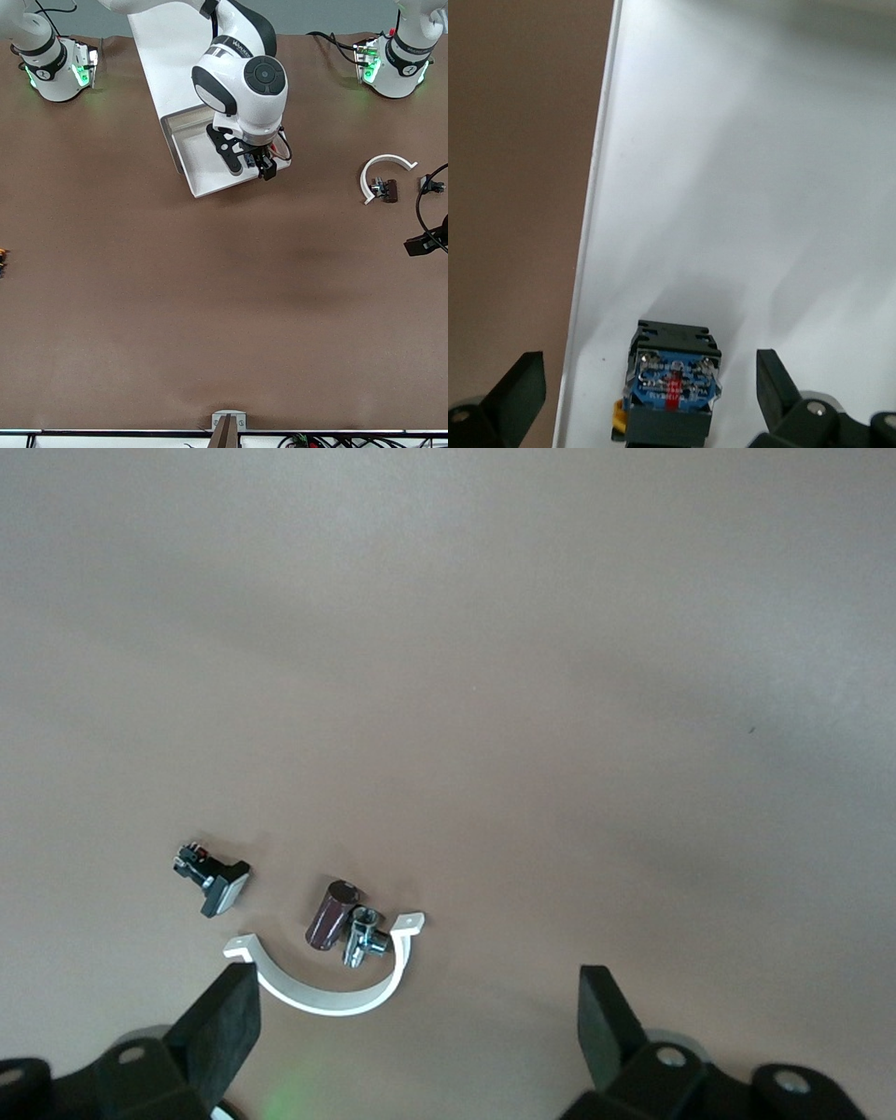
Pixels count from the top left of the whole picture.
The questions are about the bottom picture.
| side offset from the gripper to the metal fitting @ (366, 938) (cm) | left 7 |
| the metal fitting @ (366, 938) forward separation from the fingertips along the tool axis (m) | 0.32 |
